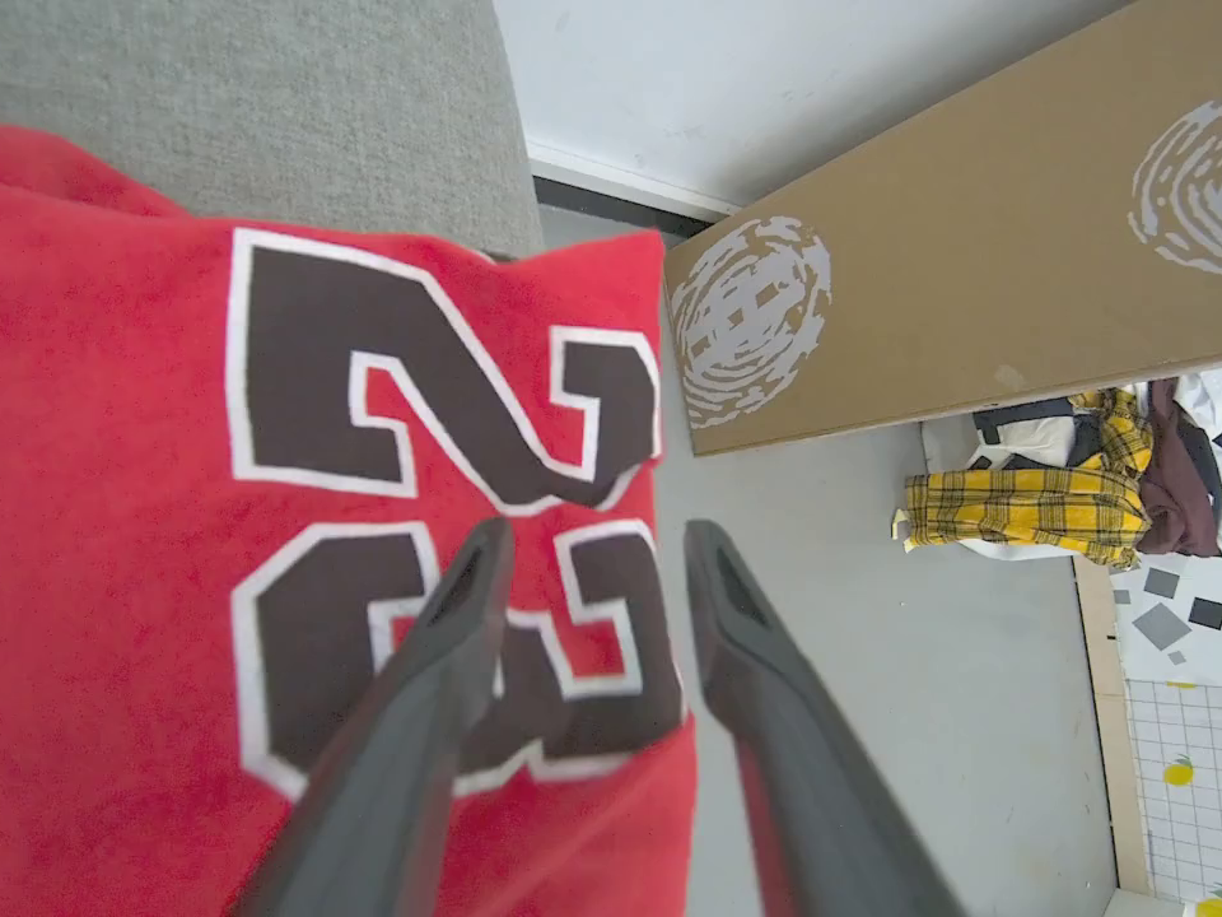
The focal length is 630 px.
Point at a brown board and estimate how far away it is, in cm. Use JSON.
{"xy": [1130, 220], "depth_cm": 41.9}
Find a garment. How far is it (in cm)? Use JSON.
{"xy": [1068, 507], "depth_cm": 79.4}
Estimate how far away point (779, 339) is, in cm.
64.9
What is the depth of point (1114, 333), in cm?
43.3
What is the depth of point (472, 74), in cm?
18.2
